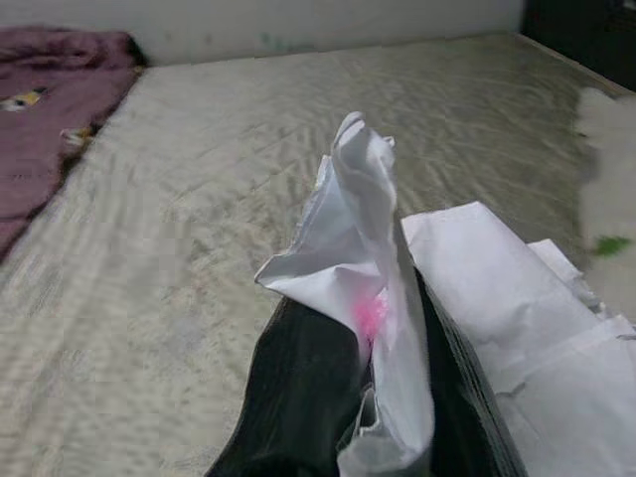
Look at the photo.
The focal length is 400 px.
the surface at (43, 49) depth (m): 1.10
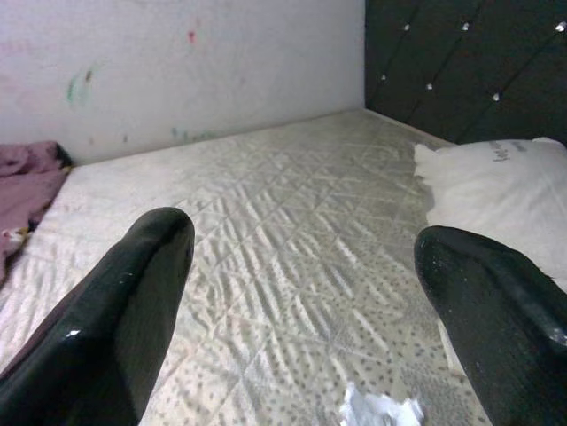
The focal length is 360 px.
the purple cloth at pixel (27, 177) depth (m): 1.14
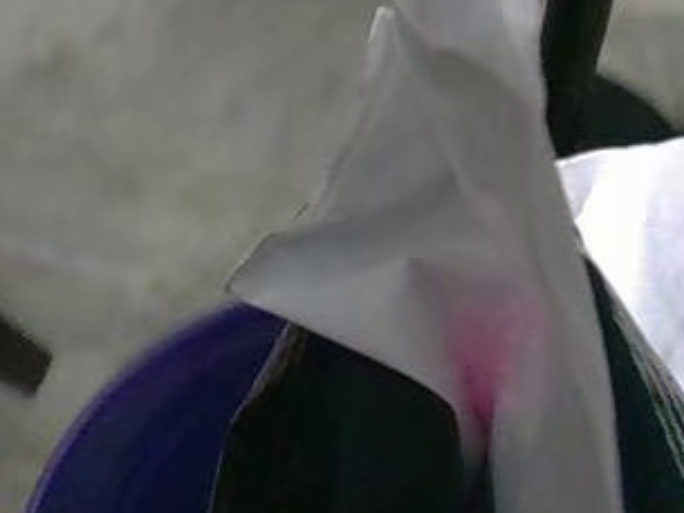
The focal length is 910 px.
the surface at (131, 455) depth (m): 0.45
